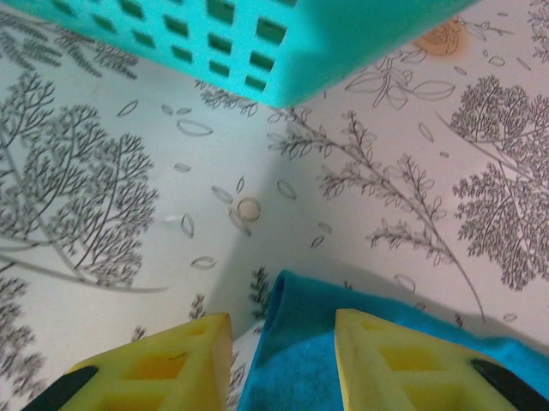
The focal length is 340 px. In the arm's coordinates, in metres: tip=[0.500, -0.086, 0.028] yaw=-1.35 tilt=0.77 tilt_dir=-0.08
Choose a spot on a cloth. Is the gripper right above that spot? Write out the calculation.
Cloth: pixel (292, 376)
Going straight down, the gripper lands at: (278, 326)
Offset right in the image ~ 0.004 m
Offset up in the image ~ -0.013 m
Image right, in the arm's axes = (cos(yaw), sin(yaw)) = (cos(-1.35), sin(-1.35)) = (0.219, -0.976)
Image up, in the arm's axes = (-sin(yaw), cos(yaw)) = (0.976, 0.219)
Move = offset right * image right + offset up * image up = 0.004 * (0.219, -0.976) + (-0.013) * (0.976, 0.219) = (-0.012, -0.007) m
Target = tip + move = (0.500, -0.086) + (-0.012, -0.007) = (0.488, -0.093) m
Distance to move = sqrt((-0.012)**2 + (-0.007)**2) = 0.014 m
Lined up (within 0.02 m)? 0.014 < 0.02, so yes
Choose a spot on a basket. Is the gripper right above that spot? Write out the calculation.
Basket: pixel (273, 51)
Going straight down, the gripper lands at: (278, 326)
Offset right in the image ~ -0.011 m
Offset up in the image ~ 0.060 m
Image right, in the arm's axes = (cos(yaw), sin(yaw)) = (cos(-1.35), sin(-1.35)) = (0.219, -0.976)
Image up, in the arm's axes = (-sin(yaw), cos(yaw)) = (0.976, 0.219)
Move = offset right * image right + offset up * image up = -0.011 * (0.219, -0.976) + 0.060 * (0.976, 0.219) = (0.056, 0.024) m
Target = tip + move = (0.500, -0.086) + (0.056, 0.024) = (0.556, -0.062) m
Distance to move = sqrt(0.056**2 + 0.024**2) = 0.061 m
Lined up (within 0.02 m)? 0.061 >= 0.02, so no
